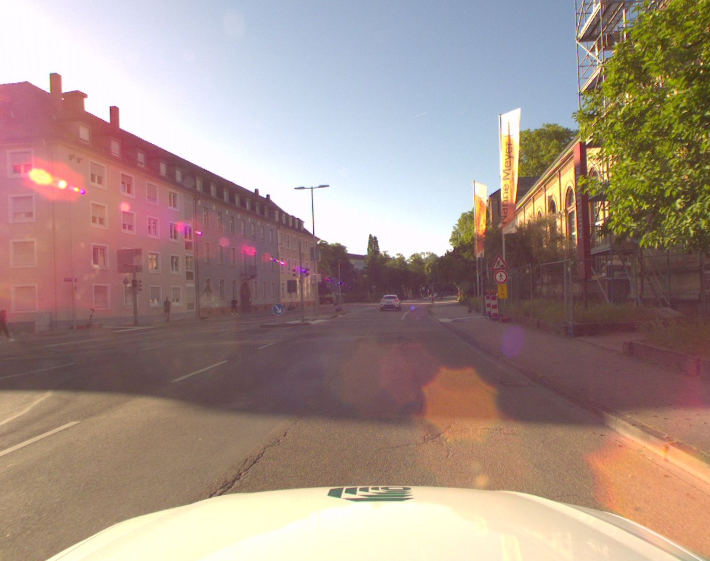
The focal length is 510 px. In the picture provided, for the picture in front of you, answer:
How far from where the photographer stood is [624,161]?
799cm

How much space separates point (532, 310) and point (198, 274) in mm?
35170

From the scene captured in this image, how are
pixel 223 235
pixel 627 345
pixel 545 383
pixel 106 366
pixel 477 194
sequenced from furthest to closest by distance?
pixel 223 235
pixel 477 194
pixel 106 366
pixel 627 345
pixel 545 383

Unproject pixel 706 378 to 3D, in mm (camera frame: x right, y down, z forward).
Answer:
(5077, 1404, 7236)

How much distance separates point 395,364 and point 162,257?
113 ft

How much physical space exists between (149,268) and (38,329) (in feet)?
34.1

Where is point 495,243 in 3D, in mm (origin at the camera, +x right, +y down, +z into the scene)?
(7802, -1988, 28118)

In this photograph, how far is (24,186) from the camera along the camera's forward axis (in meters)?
30.6

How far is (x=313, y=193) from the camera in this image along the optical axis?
34306 mm

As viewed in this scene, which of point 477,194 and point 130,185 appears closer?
point 130,185

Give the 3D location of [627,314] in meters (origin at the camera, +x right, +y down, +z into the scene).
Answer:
(8.03, 0.99, 14.87)

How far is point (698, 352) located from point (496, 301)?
16615mm

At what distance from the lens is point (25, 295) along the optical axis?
100 feet

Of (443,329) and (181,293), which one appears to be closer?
(443,329)

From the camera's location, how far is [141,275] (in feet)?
125

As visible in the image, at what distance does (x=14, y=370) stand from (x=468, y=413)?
443 inches

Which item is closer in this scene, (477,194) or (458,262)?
(477,194)

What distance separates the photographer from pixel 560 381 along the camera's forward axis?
306 inches

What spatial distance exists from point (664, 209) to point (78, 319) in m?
32.5

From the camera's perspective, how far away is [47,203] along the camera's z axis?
100.0ft

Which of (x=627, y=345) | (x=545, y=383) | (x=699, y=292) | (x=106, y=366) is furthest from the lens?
(x=699, y=292)

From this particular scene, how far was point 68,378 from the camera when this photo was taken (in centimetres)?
1026

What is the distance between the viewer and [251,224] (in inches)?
2349
